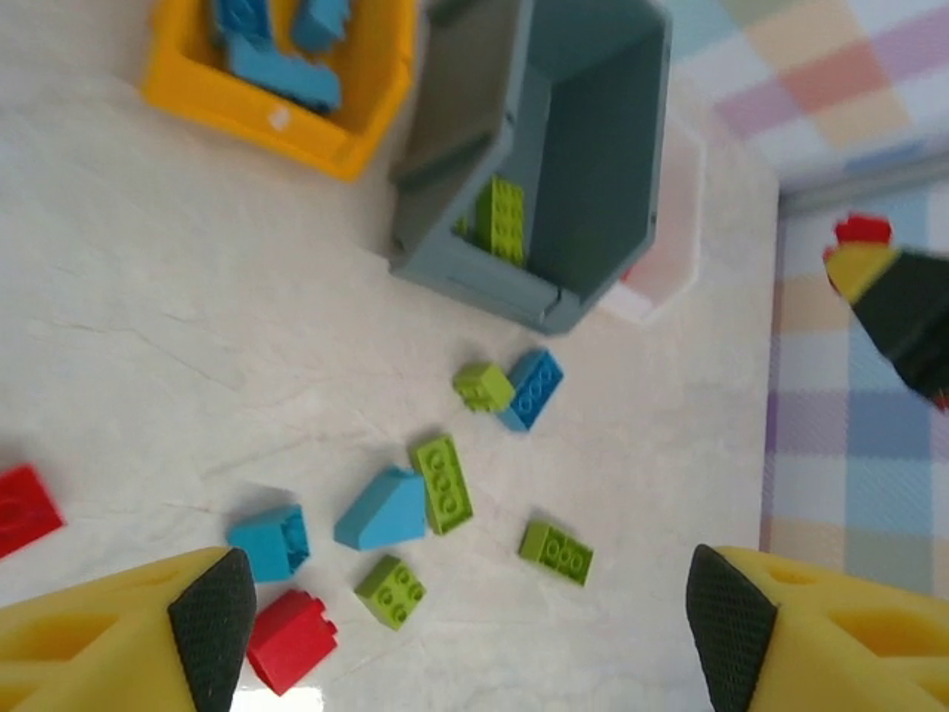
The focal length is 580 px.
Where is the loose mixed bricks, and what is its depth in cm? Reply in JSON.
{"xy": [444, 482], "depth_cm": 40.8}
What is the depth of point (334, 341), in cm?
36.9
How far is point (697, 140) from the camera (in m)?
0.532
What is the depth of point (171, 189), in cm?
31.2
